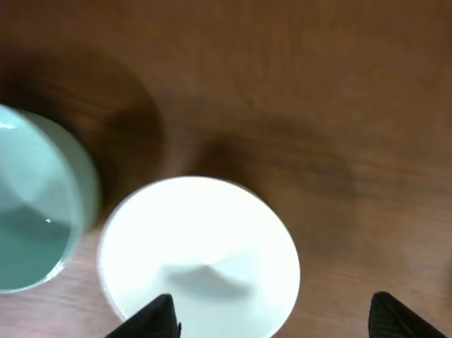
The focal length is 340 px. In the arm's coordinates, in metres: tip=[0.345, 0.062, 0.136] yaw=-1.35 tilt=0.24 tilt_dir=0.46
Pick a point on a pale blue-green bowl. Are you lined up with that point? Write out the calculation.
Pale blue-green bowl: pixel (19, 195)
Spot straight below the gripper: (289, 192)
Gap right in the image ≈ -0.197 m
Gap up in the image ≈ -0.005 m
Image right, in the arm's axes = (cos(yaw), sin(yaw)) = (cos(-1.35), sin(-1.35)) = (0.219, -0.976)
Image up, in the arm's axes = (-sin(yaw), cos(yaw)) = (0.976, 0.219)
Move = gap right × image right + gap up × image up = -0.197 × (0.219, -0.976) + (-0.005) × (0.976, 0.219) = (-0.048, 0.191) m
Target = tip + move = (0.345, 0.062) + (-0.048, 0.191) = (0.297, 0.253) m
Length of the move = √((-0.048)² + 0.191²) = 0.197 m
Lined up (within 0.02 m)? 0.197 ≥ 0.02, so no
